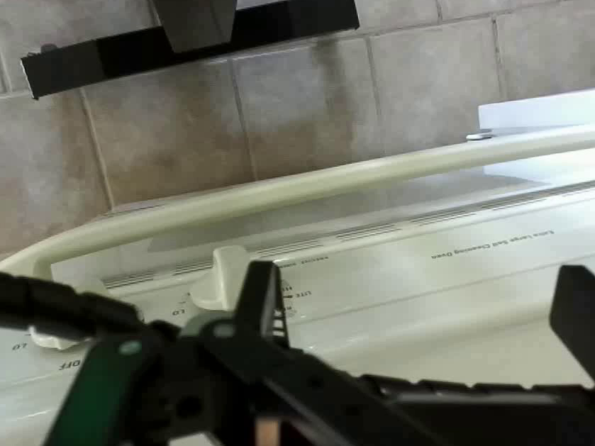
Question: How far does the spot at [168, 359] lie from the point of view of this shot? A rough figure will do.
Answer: around 109 mm

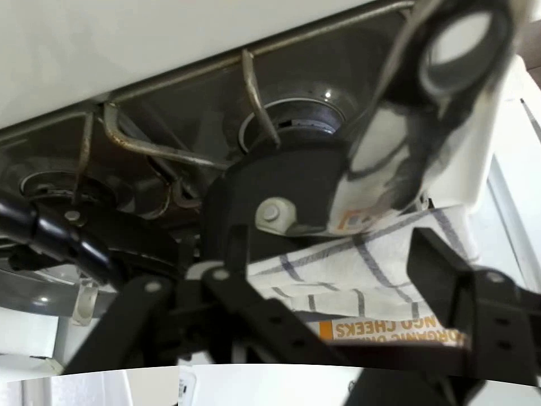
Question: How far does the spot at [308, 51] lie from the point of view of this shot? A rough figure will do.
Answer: around 259 mm

